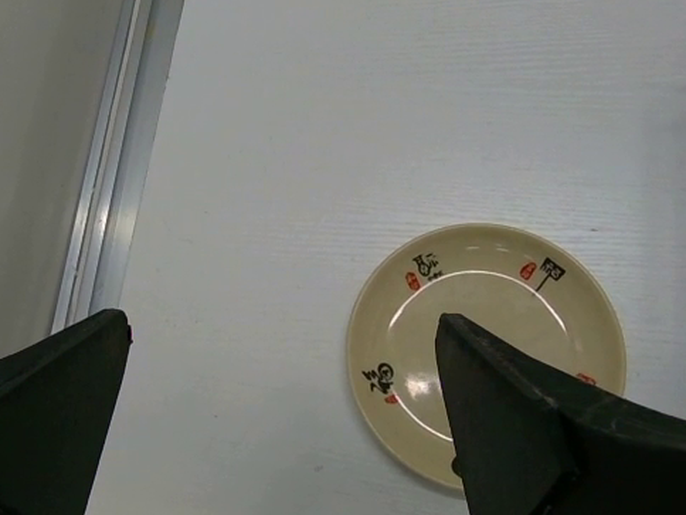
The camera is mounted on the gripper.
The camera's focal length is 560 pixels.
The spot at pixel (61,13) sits 16.7 inches from the camera.
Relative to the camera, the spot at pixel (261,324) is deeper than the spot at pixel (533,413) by 10.7 inches.
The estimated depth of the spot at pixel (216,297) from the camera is 14.6 inches.
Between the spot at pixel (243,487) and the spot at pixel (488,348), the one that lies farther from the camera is the spot at pixel (243,487).
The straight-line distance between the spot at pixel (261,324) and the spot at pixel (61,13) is 11.7 inches.
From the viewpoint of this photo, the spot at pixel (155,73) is 17.9 inches away.
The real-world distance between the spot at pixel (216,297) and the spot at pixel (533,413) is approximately 12.0 inches.
